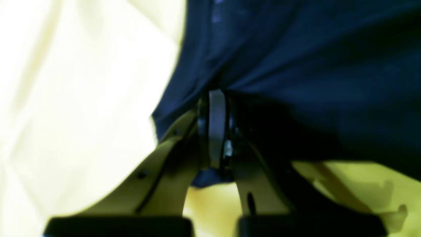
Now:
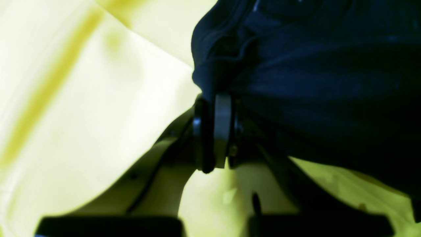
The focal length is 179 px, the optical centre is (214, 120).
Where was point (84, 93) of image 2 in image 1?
[65, 45]
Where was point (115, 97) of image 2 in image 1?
[88, 49]
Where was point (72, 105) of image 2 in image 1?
[56, 56]
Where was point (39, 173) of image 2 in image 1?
[35, 116]
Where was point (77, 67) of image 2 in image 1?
[60, 20]
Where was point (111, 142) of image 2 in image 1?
[84, 92]
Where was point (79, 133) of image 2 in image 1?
[61, 83]
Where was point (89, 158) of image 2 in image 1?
[68, 106]
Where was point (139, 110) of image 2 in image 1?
[106, 62]
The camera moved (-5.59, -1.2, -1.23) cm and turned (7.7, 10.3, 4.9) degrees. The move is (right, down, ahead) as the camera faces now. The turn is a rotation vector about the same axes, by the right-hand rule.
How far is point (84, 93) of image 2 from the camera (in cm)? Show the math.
In image 1: (65, 45)
Lens distortion: small
Without the rotation = (65, 45) rotated by (-7.7, -10.3, -4.9) degrees = (3, 77)
Parallax in x = 3 − 84 = -81 px
Pixels from centre = 3 − 214 = -211 px
Depth = (focal length × move right − pixels from centre × move ahead) ÷ parallax = (179 × (-5.59) − (-211) × (-1.23)) ÷ (-81) = (-1000.61 − 259.53) ÷ (-81) = -1260.14 ÷ (-81) = 15.6 cm
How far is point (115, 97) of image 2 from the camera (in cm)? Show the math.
In image 1: (88, 49)
Lens distortion: small
Without the rotation = (88, 49) rotated by (-7.7, -10.3, -4.9) degrees = (34, 80)
Parallax in x = 34 − 115 = -81 px
Pixels from centre = 34 − 214 = -180 px
Depth = (focal length × move right − pixels from centre × move ahead) ÷ parallax = (179 × (-5.59) − (-180) × (-1.23)) ÷ (-81) = (-1000.61 − 221.4) ÷ (-81) = -1222.01 ÷ (-81) = 15.1 cm
